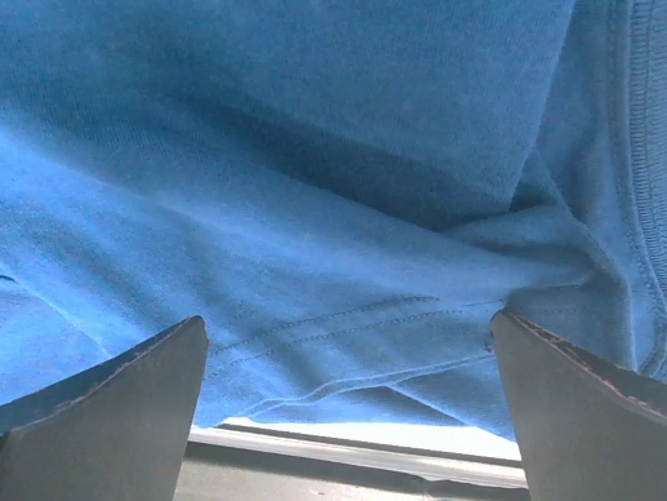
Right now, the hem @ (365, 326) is 0.4 in from the gripper tips.
